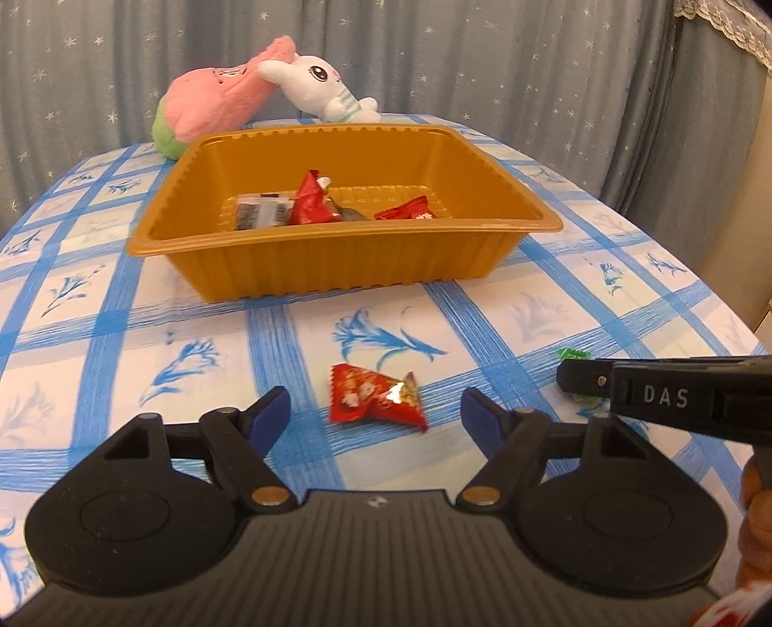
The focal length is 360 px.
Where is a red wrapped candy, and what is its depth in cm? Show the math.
Position in the image: (374, 398)
Opposite edges: (330, 392), (419, 400)
Size in the image = √((419 - 330)² + (400 - 392)²) = 89 px
Physical size ≈ 4.3 cm
Depth = focal length × physical size / size in the image = 360 × 4.3 / 89 = 17.4 cm
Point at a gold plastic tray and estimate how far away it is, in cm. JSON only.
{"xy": [337, 256], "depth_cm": 20.9}
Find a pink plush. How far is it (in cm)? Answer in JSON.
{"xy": [217, 105], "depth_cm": 38.8}
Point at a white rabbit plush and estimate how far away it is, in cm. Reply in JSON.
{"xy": [323, 87], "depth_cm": 42.1}
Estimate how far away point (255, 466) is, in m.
0.069
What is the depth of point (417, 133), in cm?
34.4
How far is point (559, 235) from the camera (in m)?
0.334
